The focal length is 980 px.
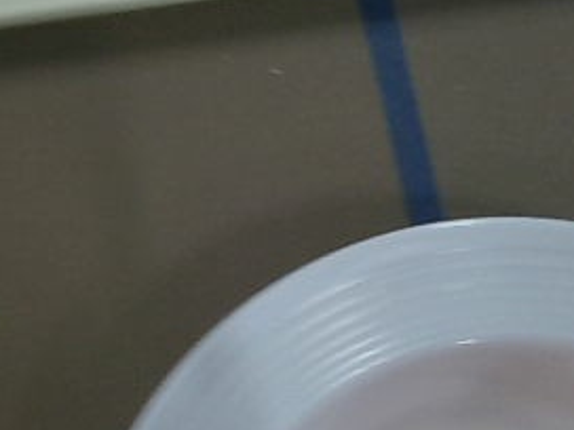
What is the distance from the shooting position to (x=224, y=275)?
0.883 ft

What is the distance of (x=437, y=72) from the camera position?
28.1 centimetres

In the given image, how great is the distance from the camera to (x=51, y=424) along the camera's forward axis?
26.0 cm

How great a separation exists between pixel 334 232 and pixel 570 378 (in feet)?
0.238

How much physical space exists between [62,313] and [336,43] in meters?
0.108

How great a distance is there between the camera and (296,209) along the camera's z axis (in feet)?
0.896

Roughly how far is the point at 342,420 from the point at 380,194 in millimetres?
67

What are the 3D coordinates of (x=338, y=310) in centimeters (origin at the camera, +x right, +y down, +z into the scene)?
(1.2, 2.3, 23.8)

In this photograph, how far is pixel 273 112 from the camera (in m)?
0.277

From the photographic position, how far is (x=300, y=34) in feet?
0.921

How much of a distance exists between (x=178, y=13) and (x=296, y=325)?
100mm

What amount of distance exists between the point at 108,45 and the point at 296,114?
0.057 meters

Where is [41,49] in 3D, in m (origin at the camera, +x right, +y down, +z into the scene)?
(-0.070, -0.047, 0.276)

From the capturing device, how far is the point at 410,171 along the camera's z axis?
10.89 inches

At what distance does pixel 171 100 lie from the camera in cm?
27.6

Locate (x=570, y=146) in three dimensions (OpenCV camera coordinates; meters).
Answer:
(0.079, -0.019, 0.281)

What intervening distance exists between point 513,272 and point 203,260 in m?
0.083

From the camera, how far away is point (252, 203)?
0.273m
